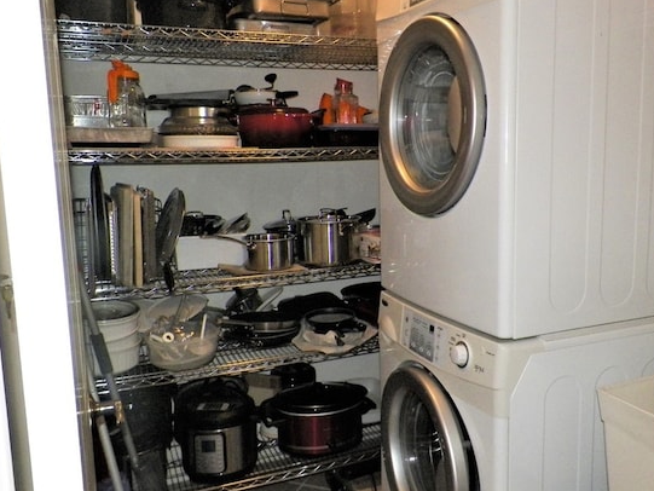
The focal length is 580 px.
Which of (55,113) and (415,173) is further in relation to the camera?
(415,173)

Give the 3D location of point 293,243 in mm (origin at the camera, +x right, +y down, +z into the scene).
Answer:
(-127, -7, 2169)

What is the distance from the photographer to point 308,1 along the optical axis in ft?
6.61

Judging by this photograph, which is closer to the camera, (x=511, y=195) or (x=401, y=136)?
(x=511, y=195)

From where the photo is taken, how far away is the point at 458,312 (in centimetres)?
142

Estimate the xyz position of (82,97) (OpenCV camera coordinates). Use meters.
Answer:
(-0.78, -0.48, 1.86)

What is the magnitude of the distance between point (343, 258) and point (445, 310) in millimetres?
736

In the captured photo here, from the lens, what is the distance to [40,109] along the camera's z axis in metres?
0.51

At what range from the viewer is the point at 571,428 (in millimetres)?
1403

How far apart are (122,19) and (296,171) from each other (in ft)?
2.96

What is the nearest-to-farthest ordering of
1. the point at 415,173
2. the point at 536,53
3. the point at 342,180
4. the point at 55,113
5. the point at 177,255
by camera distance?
1. the point at 55,113
2. the point at 536,53
3. the point at 415,173
4. the point at 177,255
5. the point at 342,180

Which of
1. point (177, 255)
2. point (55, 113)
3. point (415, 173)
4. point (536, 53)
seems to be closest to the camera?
point (55, 113)

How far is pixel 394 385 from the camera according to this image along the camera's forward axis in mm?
1722

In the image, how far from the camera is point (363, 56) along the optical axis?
2.34 metres

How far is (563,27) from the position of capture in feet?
4.08

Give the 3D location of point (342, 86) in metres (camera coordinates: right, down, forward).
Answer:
(0.06, -0.63, 2.27)

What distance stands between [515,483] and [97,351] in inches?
44.4

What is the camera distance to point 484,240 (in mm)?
1308

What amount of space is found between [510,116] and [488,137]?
0.21 ft

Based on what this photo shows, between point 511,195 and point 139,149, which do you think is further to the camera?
point 139,149

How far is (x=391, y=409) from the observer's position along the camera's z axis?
5.82 feet

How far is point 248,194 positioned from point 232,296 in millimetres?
434

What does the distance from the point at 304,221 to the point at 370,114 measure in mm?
499
